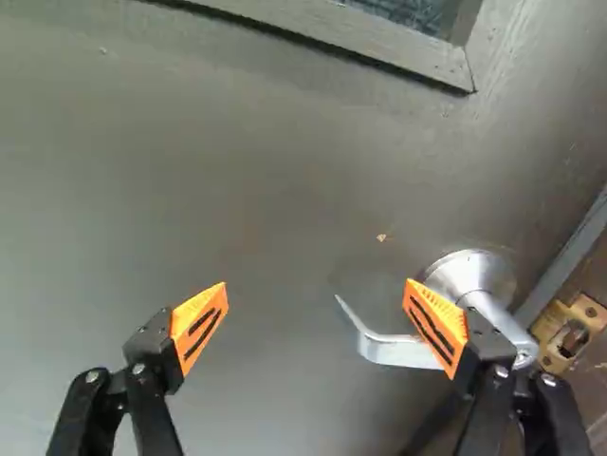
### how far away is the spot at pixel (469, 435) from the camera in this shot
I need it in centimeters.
~7.9 centimeters

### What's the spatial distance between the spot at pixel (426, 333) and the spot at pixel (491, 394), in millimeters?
~54 millimeters

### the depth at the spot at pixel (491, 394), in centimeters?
~9.1 centimeters

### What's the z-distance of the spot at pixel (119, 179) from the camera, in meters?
~0.168 meters

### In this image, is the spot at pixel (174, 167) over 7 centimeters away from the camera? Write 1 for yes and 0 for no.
1

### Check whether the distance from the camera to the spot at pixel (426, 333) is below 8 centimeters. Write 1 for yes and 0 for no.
0

